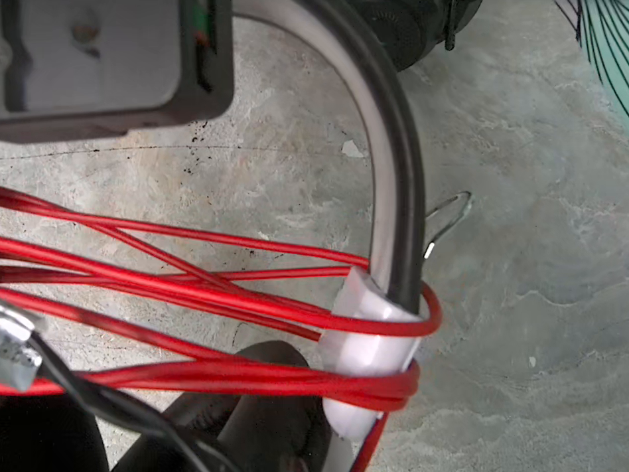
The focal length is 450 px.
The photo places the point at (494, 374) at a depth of forty-three centimetres.
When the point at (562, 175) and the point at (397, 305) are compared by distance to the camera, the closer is the point at (397, 305).
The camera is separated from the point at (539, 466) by forty-three centimetres.
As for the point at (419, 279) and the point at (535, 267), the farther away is the point at (535, 267).
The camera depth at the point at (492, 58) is forty-nine centimetres.
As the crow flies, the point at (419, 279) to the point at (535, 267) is thirty-eight centimetres.
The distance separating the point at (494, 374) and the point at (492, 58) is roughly thirty centimetres.
